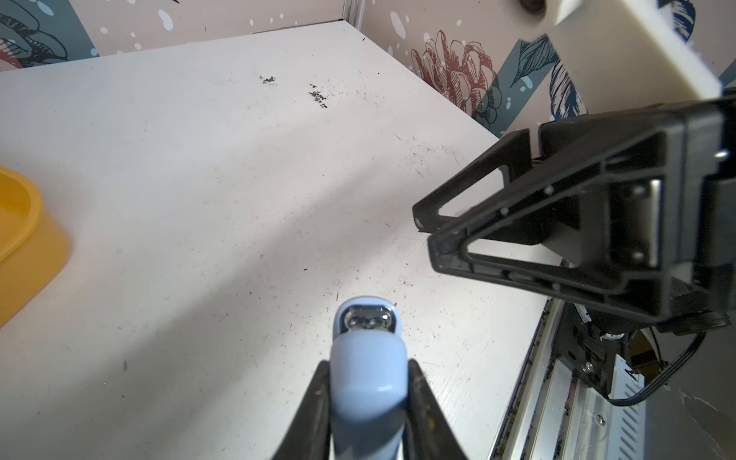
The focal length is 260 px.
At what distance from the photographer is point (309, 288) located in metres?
0.289

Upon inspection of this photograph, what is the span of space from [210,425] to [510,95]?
70.9cm

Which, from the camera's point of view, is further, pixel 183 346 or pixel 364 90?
pixel 364 90

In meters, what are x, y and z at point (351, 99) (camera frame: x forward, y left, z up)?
(0.503, 0.029, 0.226)

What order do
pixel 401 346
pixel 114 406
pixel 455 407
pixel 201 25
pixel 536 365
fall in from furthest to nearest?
1. pixel 201 25
2. pixel 536 365
3. pixel 455 407
4. pixel 114 406
5. pixel 401 346

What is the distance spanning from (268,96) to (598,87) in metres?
0.452

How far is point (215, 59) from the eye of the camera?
1.507 ft

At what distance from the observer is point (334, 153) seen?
0.412m

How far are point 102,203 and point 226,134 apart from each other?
163mm

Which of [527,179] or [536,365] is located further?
[536,365]

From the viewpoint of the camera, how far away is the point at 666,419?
1.029 feet

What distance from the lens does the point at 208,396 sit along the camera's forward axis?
0.219 meters

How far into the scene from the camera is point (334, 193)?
0.371 m

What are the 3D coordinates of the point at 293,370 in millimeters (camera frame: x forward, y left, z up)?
(245, 69, -129)

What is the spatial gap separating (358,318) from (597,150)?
3.87 inches

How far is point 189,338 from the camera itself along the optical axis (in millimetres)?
237

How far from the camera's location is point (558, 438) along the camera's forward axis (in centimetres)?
27.9
